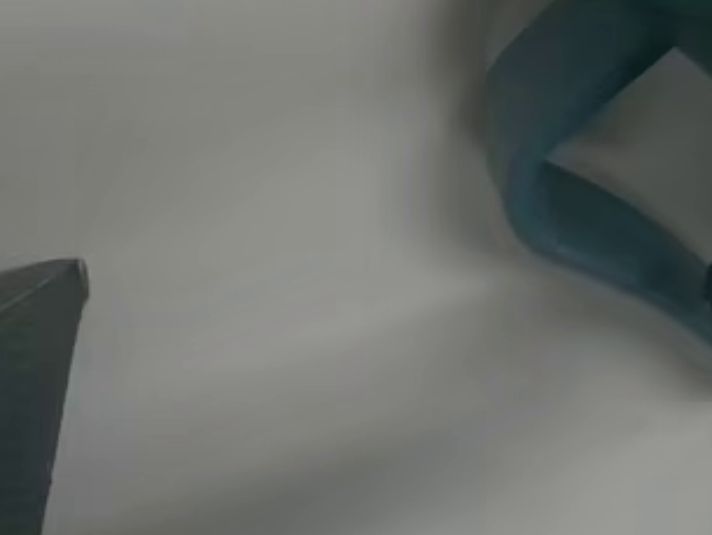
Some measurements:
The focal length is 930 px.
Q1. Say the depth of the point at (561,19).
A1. 0.093 meters

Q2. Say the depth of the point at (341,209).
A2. 0.118 meters

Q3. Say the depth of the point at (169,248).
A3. 0.111 meters

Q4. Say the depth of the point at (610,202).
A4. 0.120 meters

